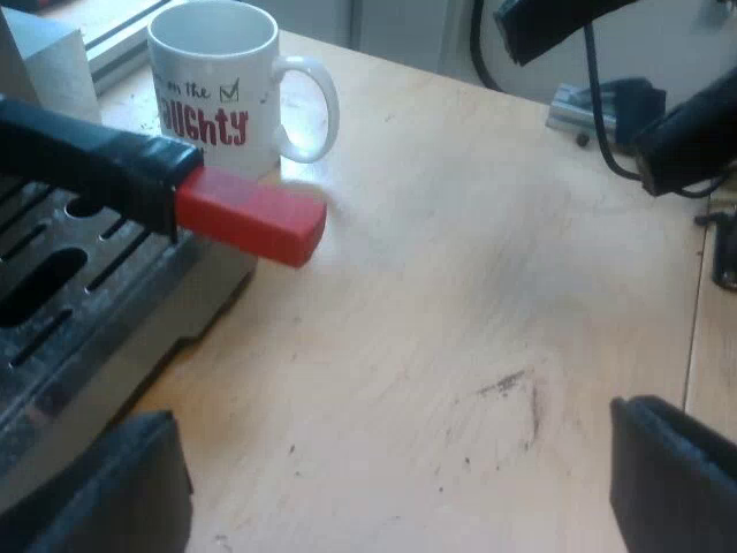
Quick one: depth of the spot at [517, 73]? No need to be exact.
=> About 54 inches.
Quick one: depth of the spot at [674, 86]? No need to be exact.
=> About 51 inches.
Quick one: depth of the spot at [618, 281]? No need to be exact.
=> About 17 inches.
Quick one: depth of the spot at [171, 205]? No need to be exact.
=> About 9 inches.
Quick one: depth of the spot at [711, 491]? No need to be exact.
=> About 3 inches.
